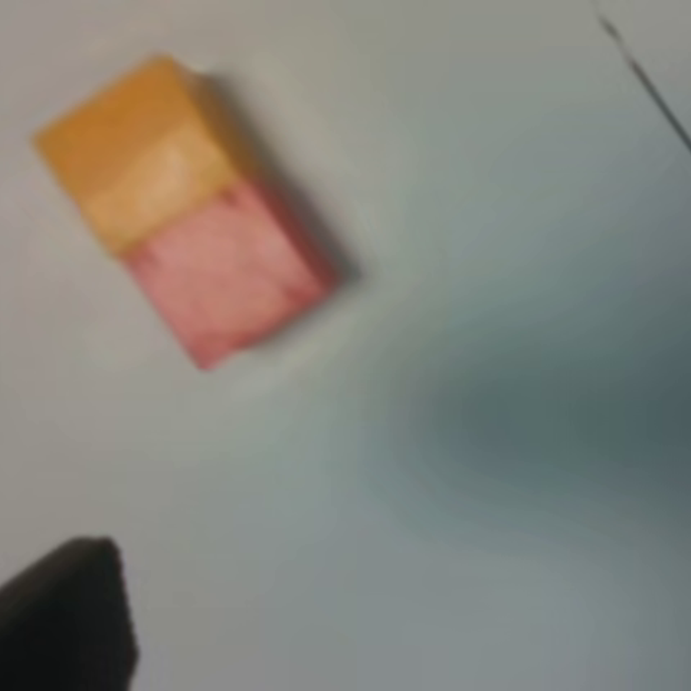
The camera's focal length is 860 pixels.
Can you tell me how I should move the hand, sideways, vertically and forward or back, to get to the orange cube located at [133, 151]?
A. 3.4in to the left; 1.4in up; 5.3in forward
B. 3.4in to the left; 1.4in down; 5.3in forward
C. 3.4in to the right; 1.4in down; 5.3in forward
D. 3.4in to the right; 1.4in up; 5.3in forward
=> A
